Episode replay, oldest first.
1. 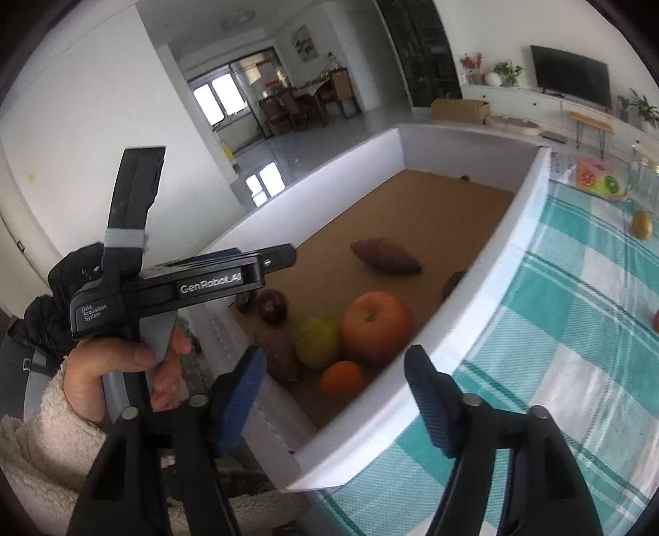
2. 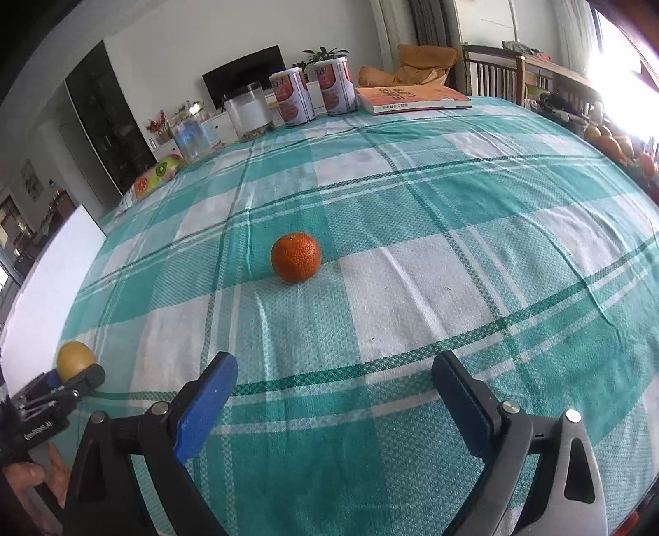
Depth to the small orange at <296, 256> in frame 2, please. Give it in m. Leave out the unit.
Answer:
0.15
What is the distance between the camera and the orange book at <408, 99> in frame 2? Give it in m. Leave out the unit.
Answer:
0.35
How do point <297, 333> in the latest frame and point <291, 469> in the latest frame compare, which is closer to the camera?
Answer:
point <291, 469> in the latest frame
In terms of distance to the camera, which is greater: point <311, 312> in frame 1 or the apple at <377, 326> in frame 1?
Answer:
point <311, 312> in frame 1
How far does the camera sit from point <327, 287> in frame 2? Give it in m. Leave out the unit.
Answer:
0.16
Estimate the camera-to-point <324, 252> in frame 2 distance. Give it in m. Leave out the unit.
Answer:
0.18
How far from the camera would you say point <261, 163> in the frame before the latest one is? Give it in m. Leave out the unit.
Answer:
3.07
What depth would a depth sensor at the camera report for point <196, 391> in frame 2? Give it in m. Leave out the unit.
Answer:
0.08
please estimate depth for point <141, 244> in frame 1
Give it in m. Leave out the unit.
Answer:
0.10
